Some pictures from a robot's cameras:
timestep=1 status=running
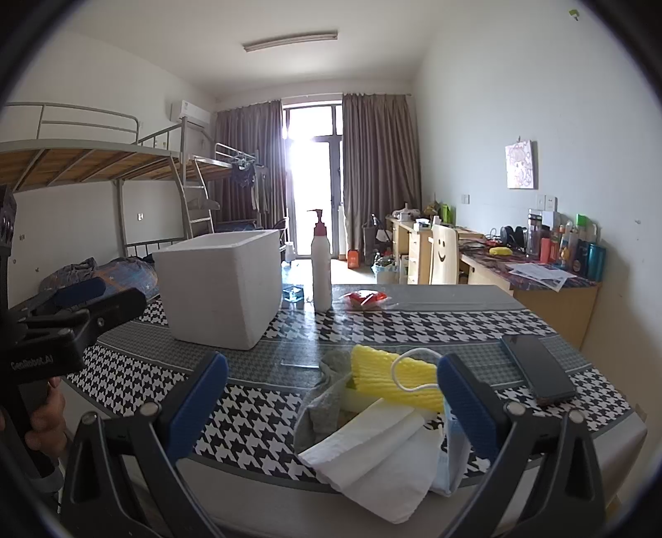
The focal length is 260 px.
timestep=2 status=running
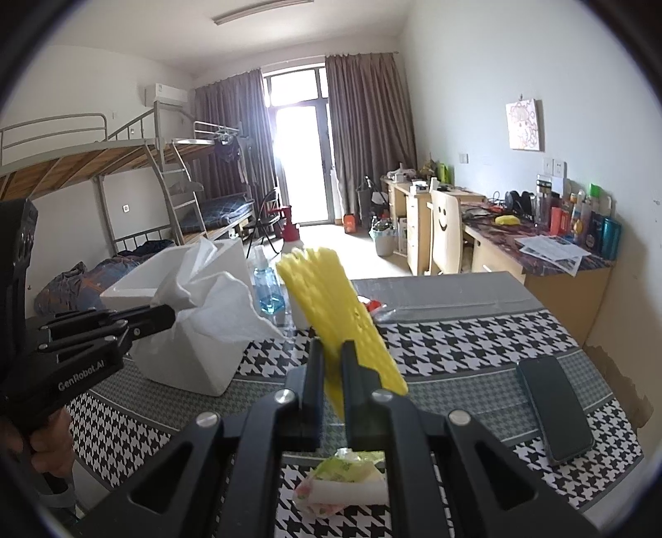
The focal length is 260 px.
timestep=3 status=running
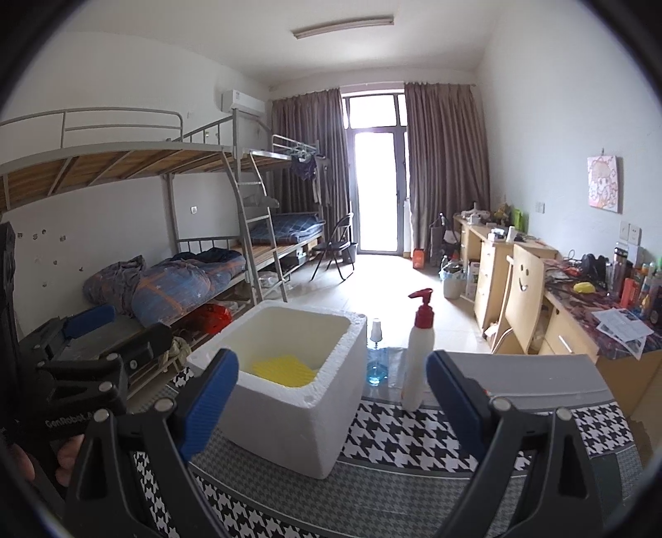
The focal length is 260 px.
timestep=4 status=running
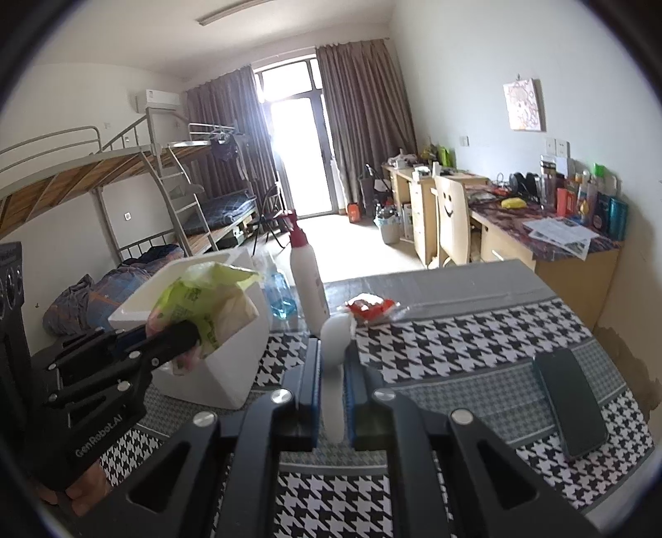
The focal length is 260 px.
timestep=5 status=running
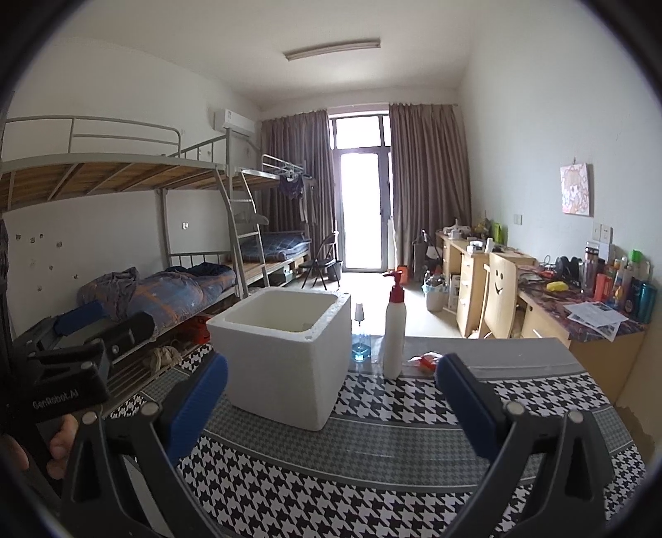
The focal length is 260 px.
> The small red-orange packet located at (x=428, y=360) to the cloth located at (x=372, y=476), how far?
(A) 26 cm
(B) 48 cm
(A)
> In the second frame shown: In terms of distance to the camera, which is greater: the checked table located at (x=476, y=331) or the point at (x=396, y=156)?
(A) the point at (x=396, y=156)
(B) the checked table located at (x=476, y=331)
(A)
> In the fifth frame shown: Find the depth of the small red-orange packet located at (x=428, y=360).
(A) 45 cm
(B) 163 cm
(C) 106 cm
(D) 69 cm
(A)
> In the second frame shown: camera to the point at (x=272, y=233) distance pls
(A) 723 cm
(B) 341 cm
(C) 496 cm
(B)
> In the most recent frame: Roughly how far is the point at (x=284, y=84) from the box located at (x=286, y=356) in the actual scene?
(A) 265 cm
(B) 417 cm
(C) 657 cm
(B)
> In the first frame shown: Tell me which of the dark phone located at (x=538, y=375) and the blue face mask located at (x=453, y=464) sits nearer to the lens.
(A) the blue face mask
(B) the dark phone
(A)
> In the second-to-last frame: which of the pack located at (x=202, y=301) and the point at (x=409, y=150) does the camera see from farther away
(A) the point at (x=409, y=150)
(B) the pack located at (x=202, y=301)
(A)
